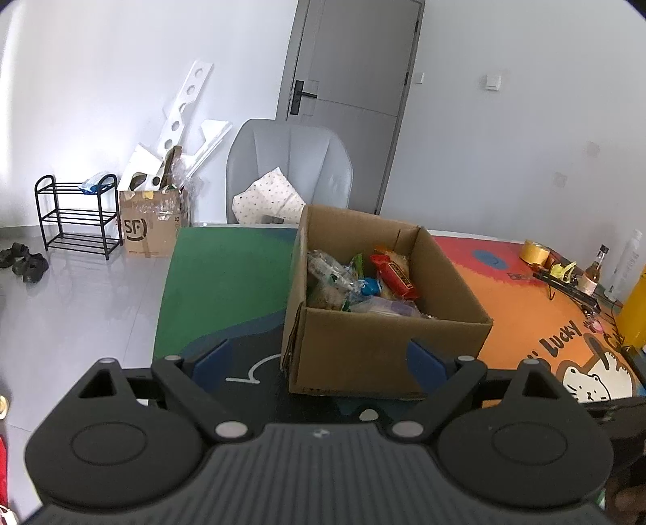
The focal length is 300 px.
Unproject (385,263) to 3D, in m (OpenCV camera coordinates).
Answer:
(0.074, -0.009, 0.341)

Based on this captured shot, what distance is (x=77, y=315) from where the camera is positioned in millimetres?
1130

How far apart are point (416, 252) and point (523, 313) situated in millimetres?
254

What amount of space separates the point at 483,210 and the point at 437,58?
1.078 meters

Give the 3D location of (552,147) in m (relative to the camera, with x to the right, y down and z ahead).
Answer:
(0.934, -0.496, 0.871)

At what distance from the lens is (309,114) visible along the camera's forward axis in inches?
69.32

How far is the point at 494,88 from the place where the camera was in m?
1.090

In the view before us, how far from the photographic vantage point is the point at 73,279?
132.5cm

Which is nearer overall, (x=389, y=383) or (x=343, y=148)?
(x=389, y=383)

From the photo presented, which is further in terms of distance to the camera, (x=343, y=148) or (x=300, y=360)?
(x=343, y=148)

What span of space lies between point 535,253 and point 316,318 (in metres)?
0.716

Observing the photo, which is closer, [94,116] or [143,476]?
[143,476]

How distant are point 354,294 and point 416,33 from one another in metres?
2.236

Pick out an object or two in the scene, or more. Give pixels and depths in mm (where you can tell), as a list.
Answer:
- pale purple pack (385,309)
- blue packet (369,288)
- red wrapped bar (393,272): 335 mm
- open brown cardboard box (386,347): 208 mm

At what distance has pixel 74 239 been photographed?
1587 mm

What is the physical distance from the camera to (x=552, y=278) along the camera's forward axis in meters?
0.575

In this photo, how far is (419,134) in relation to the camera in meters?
1.744

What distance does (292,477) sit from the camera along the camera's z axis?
1.79 inches
